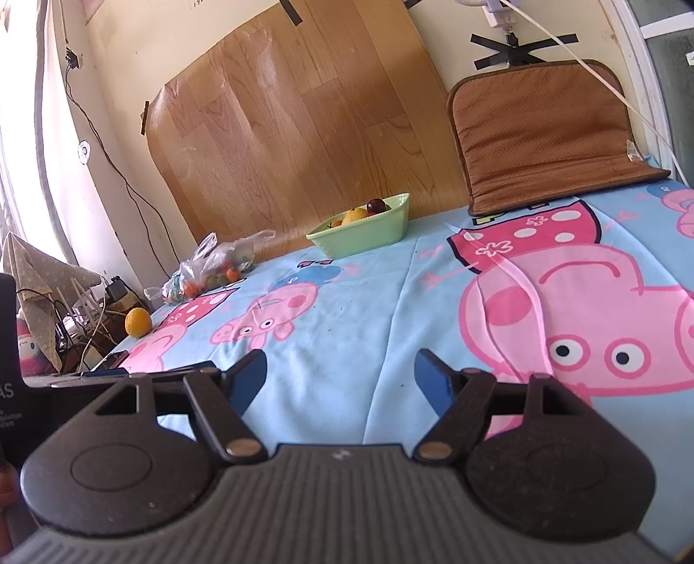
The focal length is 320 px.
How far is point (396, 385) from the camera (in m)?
0.21
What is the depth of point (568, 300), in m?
0.20
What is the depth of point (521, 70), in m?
0.40
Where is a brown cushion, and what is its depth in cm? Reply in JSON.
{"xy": [541, 132], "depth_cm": 43.9}
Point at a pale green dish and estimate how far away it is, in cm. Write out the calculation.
Pixel: (367, 234)
Edges: (315, 245), (408, 214)
Size in pixels = sqrt((408 - 315)**2 + (245 - 214)**2) = 98 px
Real size ~ 15.2 cm
Distance = focal length * real size / size in pixels = 320 * 15.2 / 98 = 49.6 cm
